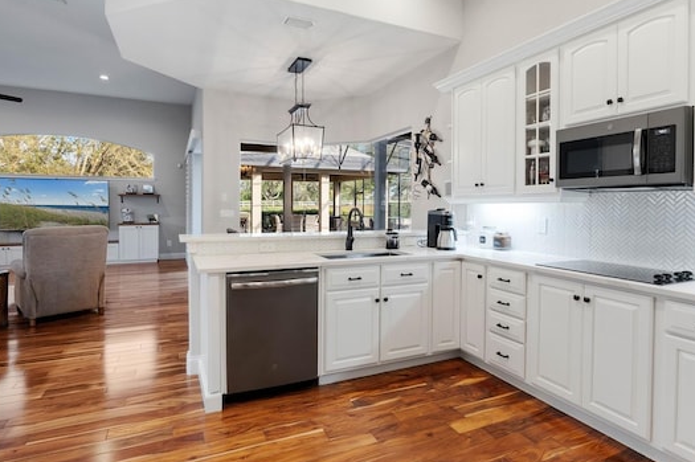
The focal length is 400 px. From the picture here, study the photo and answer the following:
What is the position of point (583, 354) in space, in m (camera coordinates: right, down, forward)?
(1.36, 0.71, 2.31)

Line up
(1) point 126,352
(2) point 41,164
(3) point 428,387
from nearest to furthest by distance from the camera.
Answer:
(3) point 428,387 < (1) point 126,352 < (2) point 41,164

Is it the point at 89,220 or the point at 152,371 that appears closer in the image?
the point at 152,371

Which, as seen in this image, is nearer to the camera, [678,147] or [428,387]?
[678,147]

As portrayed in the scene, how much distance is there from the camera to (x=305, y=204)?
908cm

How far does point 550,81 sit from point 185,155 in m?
8.37

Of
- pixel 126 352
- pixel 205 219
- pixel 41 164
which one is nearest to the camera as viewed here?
pixel 126 352

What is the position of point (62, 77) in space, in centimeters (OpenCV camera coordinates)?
(-524, -284, 726)

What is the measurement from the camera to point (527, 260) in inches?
113

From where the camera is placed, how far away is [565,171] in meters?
2.58

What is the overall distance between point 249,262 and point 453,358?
75.8 inches

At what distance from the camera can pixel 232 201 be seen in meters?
5.77

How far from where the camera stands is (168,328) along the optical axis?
14.0 feet

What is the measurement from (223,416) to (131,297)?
3.84 metres

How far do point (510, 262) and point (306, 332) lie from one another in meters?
1.50

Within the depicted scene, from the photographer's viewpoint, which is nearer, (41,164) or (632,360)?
(632,360)

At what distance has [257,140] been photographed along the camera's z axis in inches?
232

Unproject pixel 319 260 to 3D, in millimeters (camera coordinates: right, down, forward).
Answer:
(-199, 207, 2886)

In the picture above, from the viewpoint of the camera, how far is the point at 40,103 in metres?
8.15

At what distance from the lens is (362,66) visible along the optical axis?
4587mm

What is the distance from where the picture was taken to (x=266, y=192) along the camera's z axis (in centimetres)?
936

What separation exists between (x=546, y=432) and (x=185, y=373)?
2.53m

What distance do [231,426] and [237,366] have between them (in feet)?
1.17
